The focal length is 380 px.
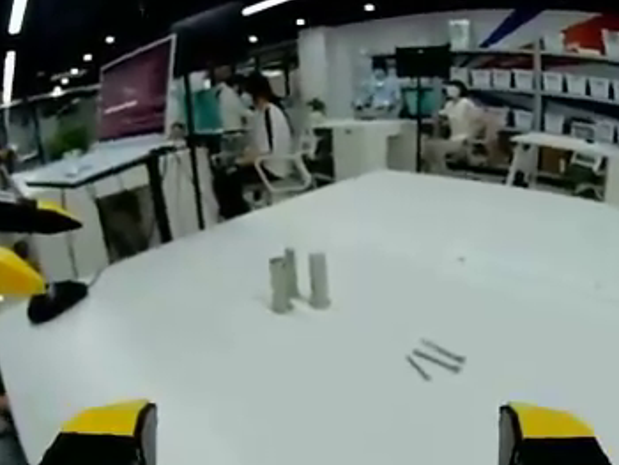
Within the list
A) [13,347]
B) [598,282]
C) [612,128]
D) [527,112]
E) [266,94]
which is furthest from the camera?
[527,112]

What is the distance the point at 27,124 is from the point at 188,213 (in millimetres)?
3915

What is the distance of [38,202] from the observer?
0.273 m

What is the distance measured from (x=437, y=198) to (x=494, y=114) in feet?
13.946

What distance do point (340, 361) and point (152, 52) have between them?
30.36 inches

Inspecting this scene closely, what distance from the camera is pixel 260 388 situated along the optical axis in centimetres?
31.3

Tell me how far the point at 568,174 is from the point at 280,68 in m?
4.814

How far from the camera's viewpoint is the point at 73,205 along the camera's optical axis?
1.730 metres

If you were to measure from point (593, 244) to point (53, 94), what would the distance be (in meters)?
5.907

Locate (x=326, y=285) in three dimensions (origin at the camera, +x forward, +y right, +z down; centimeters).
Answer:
(43.5, 2.0, 6.2)

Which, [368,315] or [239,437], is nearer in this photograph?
[239,437]

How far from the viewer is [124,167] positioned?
65.6 cm

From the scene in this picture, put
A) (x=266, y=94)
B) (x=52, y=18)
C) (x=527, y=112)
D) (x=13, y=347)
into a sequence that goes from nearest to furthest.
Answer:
(x=13, y=347), (x=266, y=94), (x=52, y=18), (x=527, y=112)

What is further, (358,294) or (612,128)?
(612,128)

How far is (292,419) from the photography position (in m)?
0.276

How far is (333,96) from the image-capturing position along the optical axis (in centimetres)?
589.2

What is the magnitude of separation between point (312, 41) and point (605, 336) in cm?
633.0

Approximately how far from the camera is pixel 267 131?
95.36 inches

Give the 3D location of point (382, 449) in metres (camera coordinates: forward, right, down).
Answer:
(0.239, 0.054, 0.160)

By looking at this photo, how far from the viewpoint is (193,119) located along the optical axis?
1.897 meters

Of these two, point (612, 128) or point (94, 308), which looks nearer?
point (94, 308)

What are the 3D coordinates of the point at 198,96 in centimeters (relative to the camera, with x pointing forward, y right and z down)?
(189.1, -60.0, -74.3)

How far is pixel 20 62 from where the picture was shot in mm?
3795
